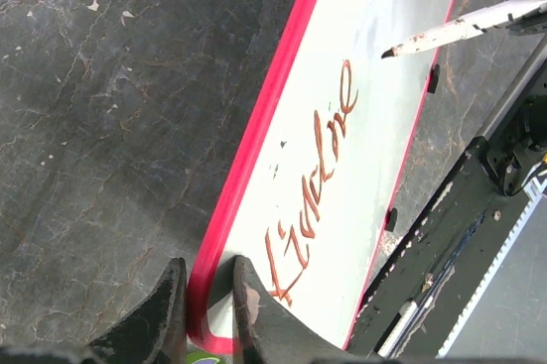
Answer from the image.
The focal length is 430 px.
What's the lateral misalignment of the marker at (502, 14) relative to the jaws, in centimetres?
Right by 11.7 centimetres.
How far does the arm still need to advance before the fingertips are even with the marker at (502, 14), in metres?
About 0.088 metres.
